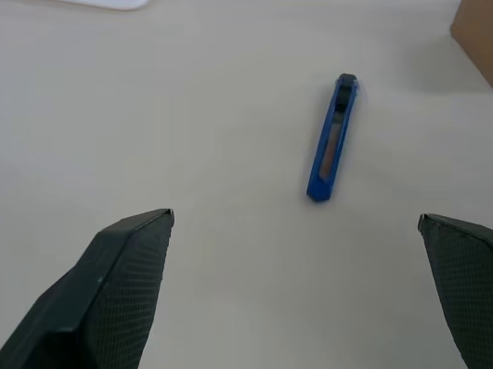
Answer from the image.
Give me the width of the blue cutter, please. Answer in centimetres.
Answer:
1.4 centimeters.
What's the depth to the blue cutter?
a. 22.9 centimeters b. 13.1 centimeters
Answer:
a
